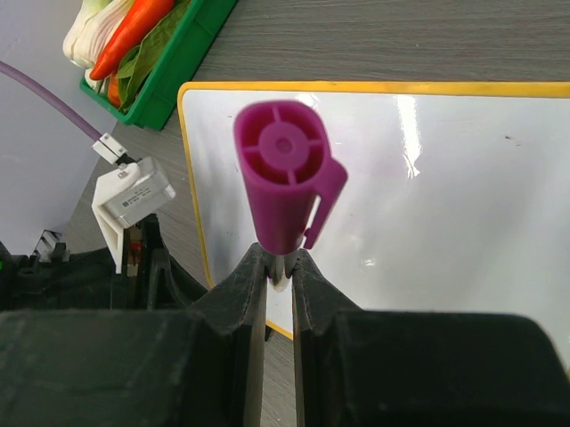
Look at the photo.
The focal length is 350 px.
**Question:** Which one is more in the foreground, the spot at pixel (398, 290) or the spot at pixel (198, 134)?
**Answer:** Looks like the spot at pixel (398, 290).

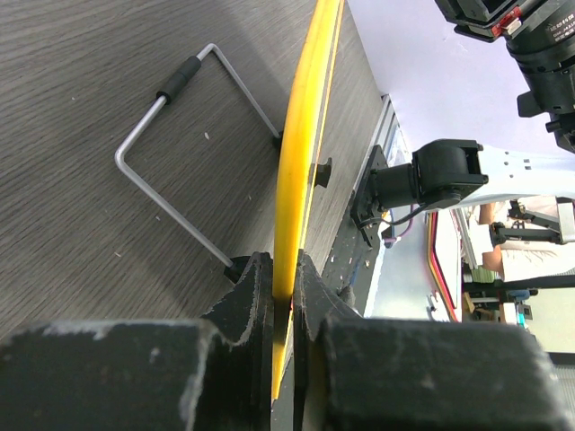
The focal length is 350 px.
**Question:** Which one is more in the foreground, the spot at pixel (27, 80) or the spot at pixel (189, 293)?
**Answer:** Looks like the spot at pixel (27, 80).

